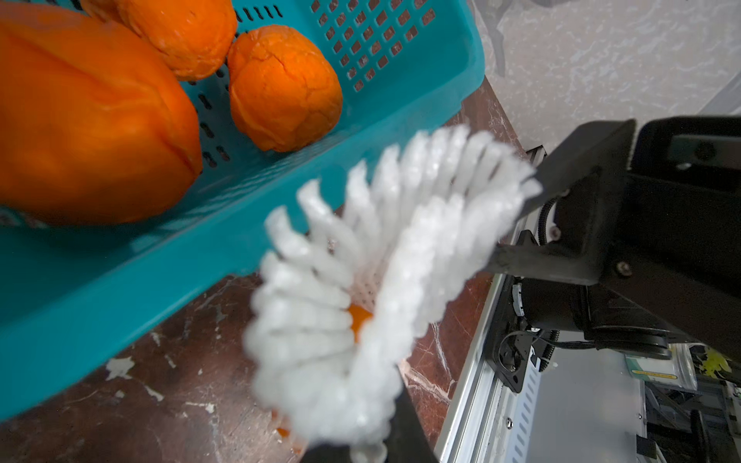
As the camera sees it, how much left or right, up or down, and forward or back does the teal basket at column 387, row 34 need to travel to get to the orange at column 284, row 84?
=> Left 5.5 centimeters / down 6.4 centimeters / back 5.7 centimeters.
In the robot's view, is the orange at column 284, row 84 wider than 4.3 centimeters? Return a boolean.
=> True
